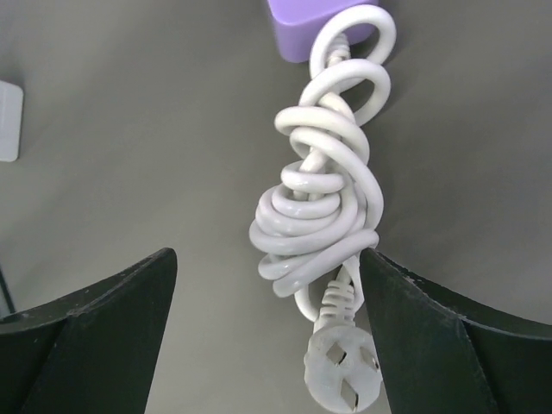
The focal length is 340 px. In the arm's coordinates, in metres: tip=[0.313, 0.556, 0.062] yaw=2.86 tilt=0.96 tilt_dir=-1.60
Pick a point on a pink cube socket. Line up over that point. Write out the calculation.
Pink cube socket: at (297, 19)
Spot straight below the gripper: (267, 255)
Error right in the image ≈ 0.014 m
Error up in the image ≈ 0.103 m
Image right, in the arm's axes = (cos(yaw), sin(yaw)) = (cos(2.86), sin(2.86)) = (-0.961, 0.278)
Image up, in the arm's axes = (-sin(yaw), cos(yaw)) = (-0.278, -0.961)
Move = error right · image right + error up · image up = 0.014 · (-0.961, 0.278) + 0.103 · (-0.278, -0.961) = (-0.042, -0.095) m
New position = tip + move = (0.313, 0.556) + (-0.042, -0.095) = (0.271, 0.461) m
Distance to move = √((-0.042)² + (-0.095)²) = 0.104 m
Lined up before the move (within 0.02 m)? 0.104 ≥ 0.02, so no
